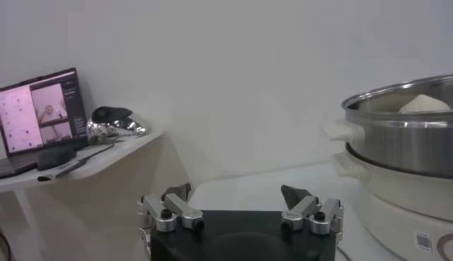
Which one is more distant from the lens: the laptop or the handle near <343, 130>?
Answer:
The laptop is deeper.
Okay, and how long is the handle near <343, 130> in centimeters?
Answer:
Estimated 6.4 centimetres.
